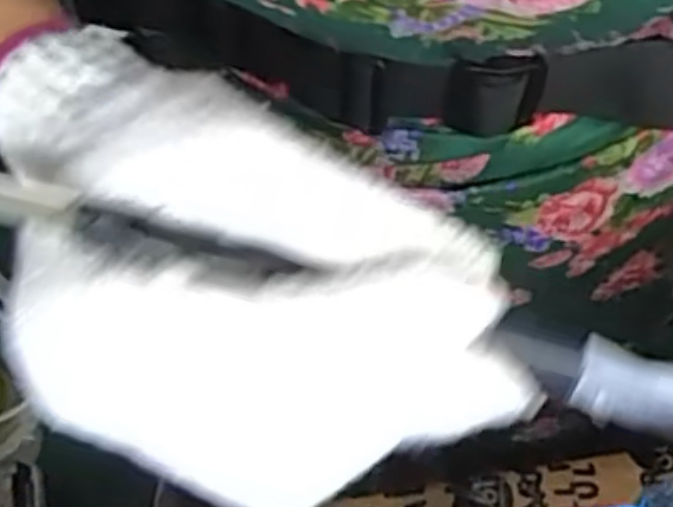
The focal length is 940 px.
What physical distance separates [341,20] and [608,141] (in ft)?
0.45

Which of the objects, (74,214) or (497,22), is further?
(497,22)

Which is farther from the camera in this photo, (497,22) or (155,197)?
(497,22)

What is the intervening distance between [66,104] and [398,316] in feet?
0.36

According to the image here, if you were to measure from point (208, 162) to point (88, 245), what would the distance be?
0.03 meters

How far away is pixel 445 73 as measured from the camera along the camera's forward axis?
311 millimetres

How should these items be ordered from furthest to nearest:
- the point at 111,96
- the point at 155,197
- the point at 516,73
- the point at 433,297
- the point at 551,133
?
the point at 551,133 → the point at 516,73 → the point at 111,96 → the point at 155,197 → the point at 433,297

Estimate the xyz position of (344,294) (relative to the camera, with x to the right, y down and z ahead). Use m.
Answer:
(0.002, 0.008, 0.187)

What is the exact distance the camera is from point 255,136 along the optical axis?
210 mm

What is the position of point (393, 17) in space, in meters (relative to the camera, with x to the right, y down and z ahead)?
(0.015, -0.062, 0.246)

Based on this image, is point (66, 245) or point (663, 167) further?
point (663, 167)

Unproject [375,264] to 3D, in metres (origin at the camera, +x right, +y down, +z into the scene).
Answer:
(0.008, 0.002, 0.189)

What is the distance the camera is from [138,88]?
0.23 metres

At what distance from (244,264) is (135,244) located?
23 mm

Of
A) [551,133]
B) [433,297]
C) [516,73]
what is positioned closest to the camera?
[433,297]

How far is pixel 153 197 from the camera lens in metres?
0.21

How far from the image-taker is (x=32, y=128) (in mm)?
245

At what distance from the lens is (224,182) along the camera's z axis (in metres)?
0.21

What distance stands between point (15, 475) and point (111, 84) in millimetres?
464

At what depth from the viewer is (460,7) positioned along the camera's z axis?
240 mm

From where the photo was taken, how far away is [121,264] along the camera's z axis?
0.638ft

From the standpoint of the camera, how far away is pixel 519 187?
347mm
